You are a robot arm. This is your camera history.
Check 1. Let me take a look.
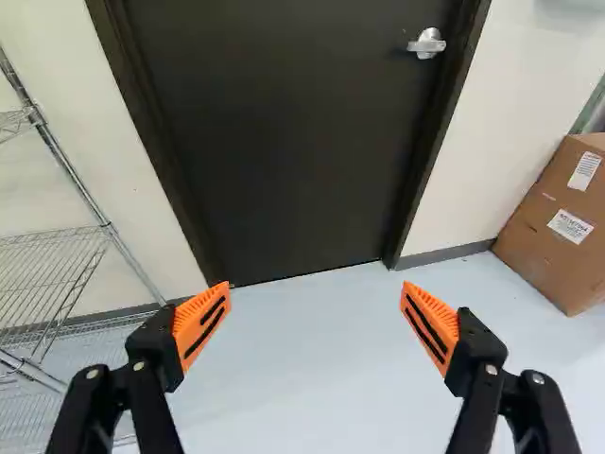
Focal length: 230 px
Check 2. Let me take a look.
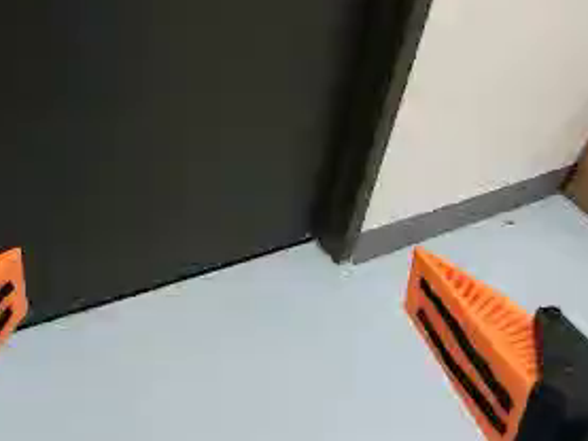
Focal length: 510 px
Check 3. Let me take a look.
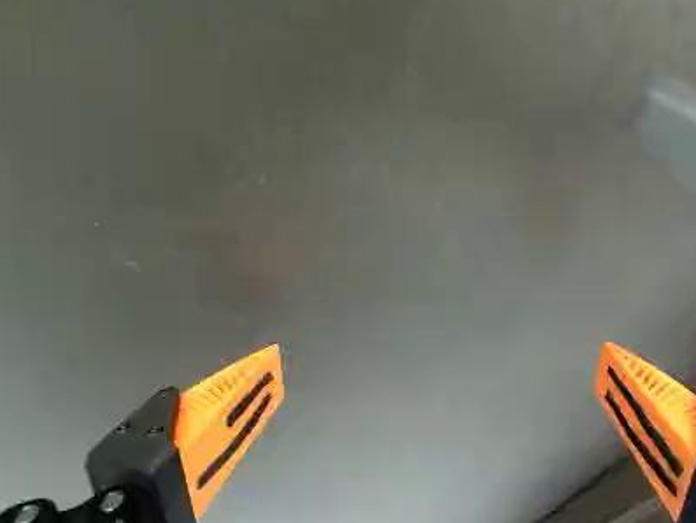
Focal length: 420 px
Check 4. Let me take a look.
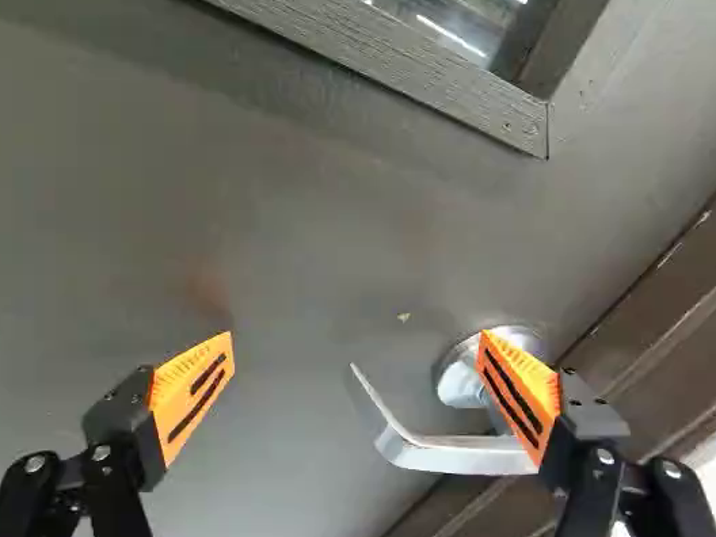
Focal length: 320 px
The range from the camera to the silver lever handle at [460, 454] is 17.4 centimeters.
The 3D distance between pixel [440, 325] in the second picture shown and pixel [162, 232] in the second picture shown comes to 89.3 centimeters.
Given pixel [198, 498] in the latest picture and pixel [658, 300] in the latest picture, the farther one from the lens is pixel [198, 498] in the latest picture.
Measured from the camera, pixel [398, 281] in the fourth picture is 19.0 centimeters away.
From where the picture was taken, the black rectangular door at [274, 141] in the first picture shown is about 78.1 centimeters away.
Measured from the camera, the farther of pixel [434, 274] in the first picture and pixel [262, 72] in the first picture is pixel [434, 274] in the first picture.
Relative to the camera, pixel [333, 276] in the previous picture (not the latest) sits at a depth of 18.1 centimeters.
